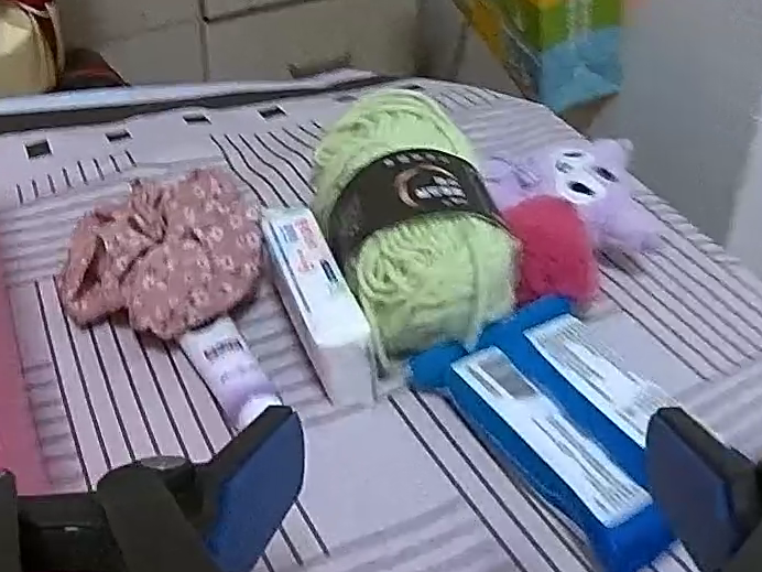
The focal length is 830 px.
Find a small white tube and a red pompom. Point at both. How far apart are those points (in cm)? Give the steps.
Small white tube: at (216, 348), depth ≈ 32.7 cm
Red pompom: at (558, 263), depth ≈ 37.5 cm
Gap in the image plane ≈ 14.9 cm
Depth gap = 37.5 − 32.7 = 4.8 cm
Total distance = √(gap in the image plane² + depth gap²) = √(14.9² + 4.8²) = 15.7 cm
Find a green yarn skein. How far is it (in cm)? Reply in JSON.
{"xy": [431, 279], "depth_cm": 32.1}
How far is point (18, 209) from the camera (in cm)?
41.2
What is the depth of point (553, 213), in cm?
38.8
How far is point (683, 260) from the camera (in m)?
0.43
